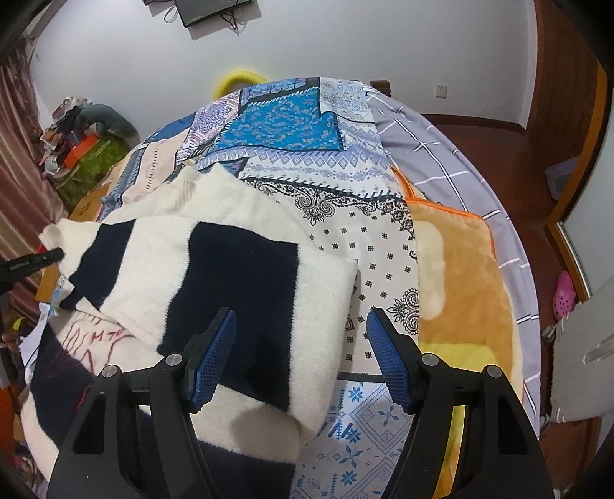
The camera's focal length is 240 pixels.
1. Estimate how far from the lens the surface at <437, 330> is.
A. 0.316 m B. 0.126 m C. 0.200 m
C
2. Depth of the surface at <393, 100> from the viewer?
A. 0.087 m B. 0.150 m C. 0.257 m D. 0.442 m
D
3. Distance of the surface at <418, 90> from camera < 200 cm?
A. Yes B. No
A
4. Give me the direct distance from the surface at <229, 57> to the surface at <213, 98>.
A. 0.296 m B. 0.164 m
A
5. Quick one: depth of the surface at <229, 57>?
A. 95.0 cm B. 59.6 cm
A
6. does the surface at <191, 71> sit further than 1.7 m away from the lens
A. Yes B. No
B
